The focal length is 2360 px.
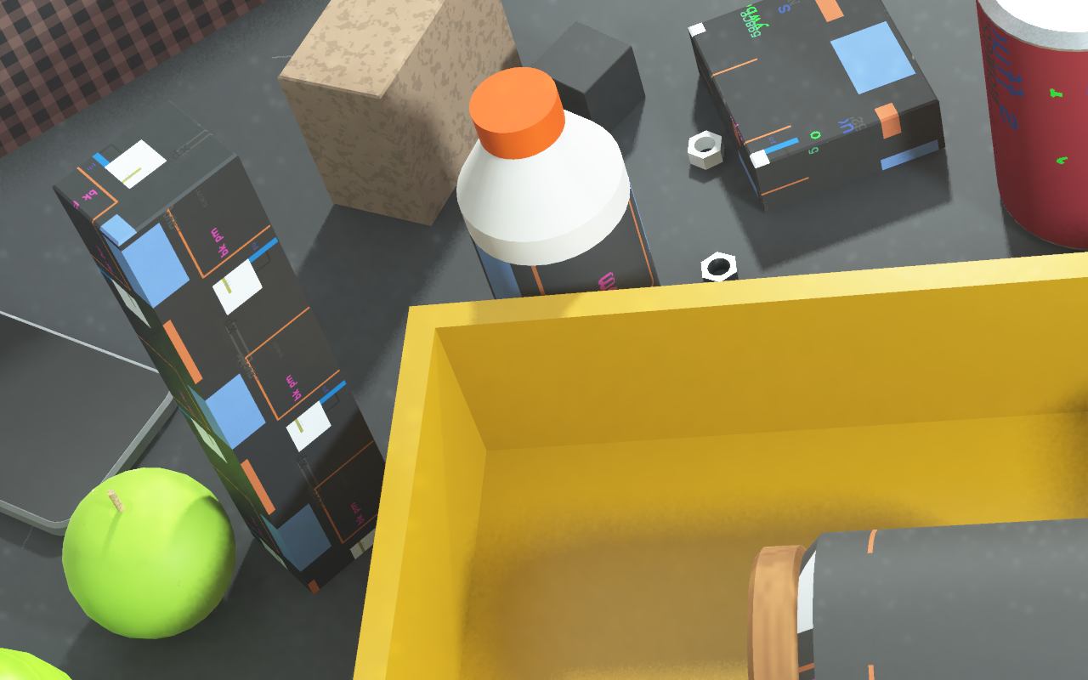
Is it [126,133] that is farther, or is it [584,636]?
[584,636]

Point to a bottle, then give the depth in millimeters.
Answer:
(548, 195), 791 millimeters

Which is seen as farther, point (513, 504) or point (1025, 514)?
point (513, 504)

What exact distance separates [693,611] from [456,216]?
8.52 inches

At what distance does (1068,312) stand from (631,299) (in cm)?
14.2

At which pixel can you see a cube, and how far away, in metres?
(593,75), 0.923 metres

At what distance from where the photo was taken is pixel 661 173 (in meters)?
0.92

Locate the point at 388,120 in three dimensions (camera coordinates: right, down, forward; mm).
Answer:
(-58, -82, 886)

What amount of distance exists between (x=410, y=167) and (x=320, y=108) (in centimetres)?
4.1

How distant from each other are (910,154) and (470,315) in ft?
0.65

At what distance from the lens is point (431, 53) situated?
903mm

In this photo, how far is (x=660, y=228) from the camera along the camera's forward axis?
0.91 metres

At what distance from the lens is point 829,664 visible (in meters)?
0.68

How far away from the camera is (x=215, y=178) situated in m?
0.70

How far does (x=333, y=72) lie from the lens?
0.89 m

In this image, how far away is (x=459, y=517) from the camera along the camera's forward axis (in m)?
0.81

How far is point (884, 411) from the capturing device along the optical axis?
0.81m

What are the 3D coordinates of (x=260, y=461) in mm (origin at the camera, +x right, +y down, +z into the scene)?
(-93, 40, 779)

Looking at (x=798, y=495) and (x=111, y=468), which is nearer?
(x=798, y=495)
